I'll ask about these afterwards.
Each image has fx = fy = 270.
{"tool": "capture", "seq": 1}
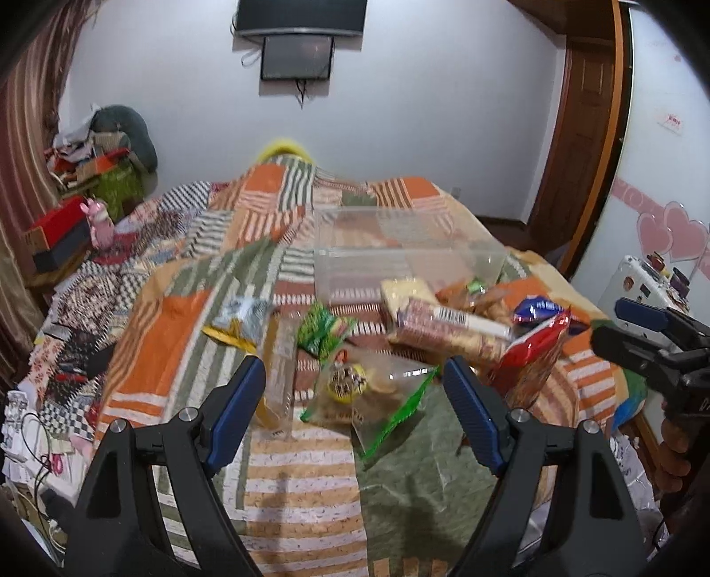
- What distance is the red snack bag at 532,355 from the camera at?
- 14.3 centimetres
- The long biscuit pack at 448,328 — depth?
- 22.0 centimetres
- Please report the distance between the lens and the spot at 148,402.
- 19.9 centimetres
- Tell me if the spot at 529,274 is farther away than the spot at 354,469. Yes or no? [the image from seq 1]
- yes
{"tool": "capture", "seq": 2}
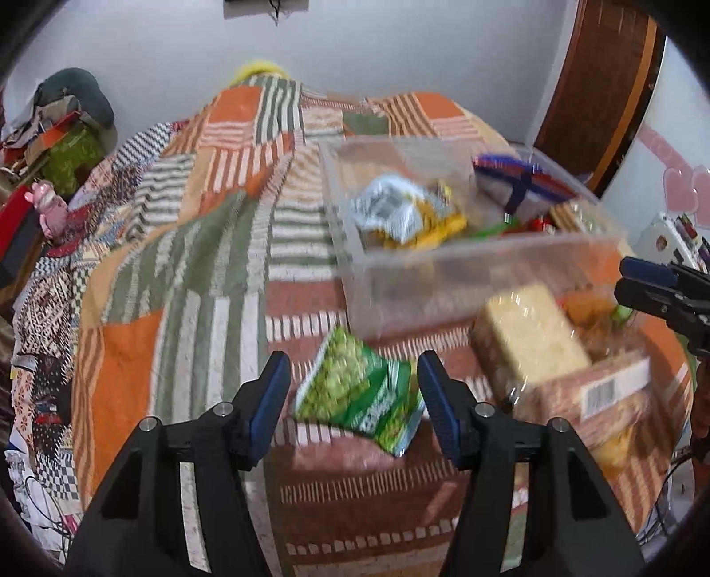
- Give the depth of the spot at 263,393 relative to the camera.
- 8.0 centimetres
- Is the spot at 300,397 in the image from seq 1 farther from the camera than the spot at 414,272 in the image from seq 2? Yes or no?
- yes
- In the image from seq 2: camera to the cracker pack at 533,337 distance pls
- 12.7 centimetres
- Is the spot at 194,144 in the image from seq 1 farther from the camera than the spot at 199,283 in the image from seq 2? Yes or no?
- yes
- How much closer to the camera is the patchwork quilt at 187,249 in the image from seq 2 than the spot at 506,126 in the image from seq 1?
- 140.0 centimetres
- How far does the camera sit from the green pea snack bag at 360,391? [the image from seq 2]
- 13.3 centimetres
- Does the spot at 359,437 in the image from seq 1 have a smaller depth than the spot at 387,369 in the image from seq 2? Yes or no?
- no
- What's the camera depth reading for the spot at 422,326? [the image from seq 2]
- 17.3 centimetres
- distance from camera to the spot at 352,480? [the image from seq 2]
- 11.9 centimetres
